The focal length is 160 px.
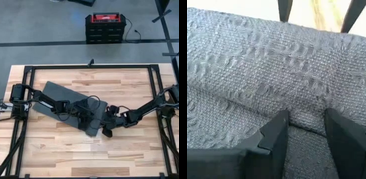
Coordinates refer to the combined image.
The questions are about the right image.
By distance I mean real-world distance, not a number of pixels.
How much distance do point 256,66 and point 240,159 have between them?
8.1cm

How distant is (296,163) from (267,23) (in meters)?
0.099

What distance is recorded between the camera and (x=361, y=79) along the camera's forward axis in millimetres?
98

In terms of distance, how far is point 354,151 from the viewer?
0.208 feet

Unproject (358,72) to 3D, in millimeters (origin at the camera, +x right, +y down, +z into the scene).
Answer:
(53, -11, 99)

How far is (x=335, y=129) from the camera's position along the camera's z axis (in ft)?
0.271

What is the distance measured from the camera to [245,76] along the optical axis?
11.0 centimetres

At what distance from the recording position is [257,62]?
0.111 metres

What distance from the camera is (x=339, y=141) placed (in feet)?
0.256

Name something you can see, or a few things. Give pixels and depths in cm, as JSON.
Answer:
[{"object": "towel", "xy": [307, 112], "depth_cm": 10.2}]

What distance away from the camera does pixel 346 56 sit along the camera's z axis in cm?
10.3

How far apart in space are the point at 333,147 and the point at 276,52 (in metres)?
0.070

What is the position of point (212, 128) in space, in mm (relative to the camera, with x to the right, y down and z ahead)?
(-44, 27, 115)

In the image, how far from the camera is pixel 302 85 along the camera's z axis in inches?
4.03
